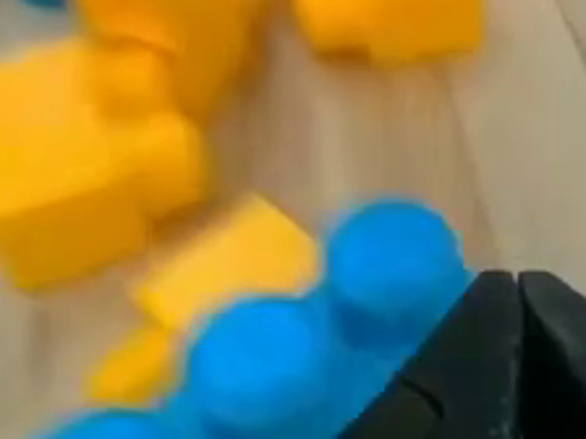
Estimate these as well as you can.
- In this picture, how far from the camera is the spot at (430, 364), in inches? Just the number.
= 3.0
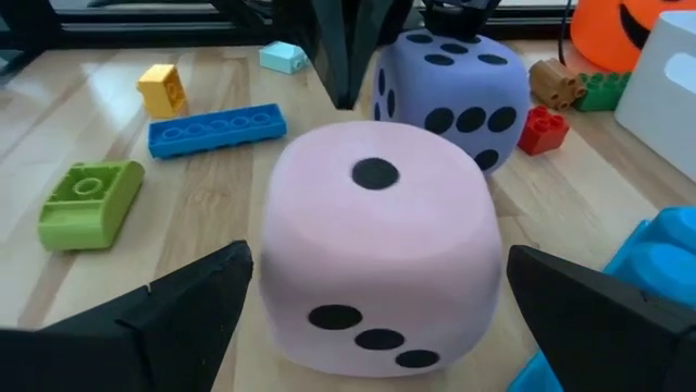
- In this picture, how far from the camera is the spot at (472, 311), in inches? Just the number.
= 4.2
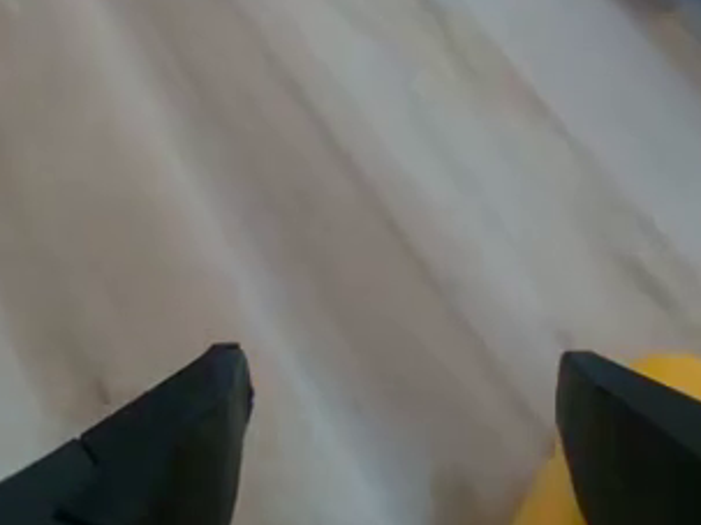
- In this picture, how far from the camera is the spot at (669, 472), in inches? Just the number.
= 3.1
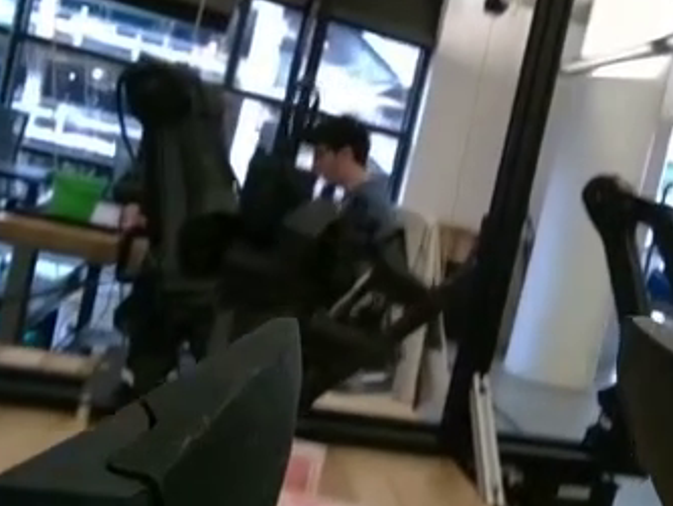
- In this picture, how far from the camera is the spot at (120, 359), in inches? Just the number.
= 31.0
